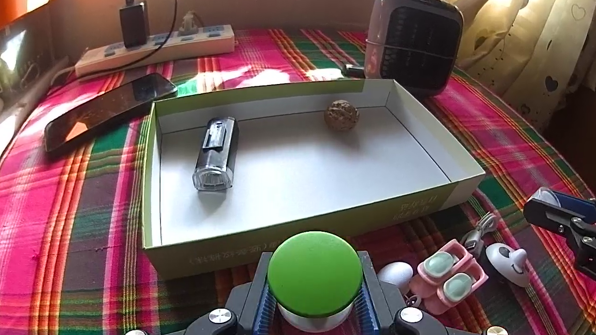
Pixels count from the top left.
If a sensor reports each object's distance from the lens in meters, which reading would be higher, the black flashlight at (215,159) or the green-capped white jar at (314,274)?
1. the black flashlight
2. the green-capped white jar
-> 1.
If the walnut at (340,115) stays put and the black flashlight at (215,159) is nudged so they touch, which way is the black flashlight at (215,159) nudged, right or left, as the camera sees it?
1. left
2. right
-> 2.
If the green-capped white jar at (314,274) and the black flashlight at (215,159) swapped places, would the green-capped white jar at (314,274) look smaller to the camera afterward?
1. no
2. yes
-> 2.
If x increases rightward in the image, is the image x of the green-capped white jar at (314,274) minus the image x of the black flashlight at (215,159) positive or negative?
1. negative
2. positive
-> 2.
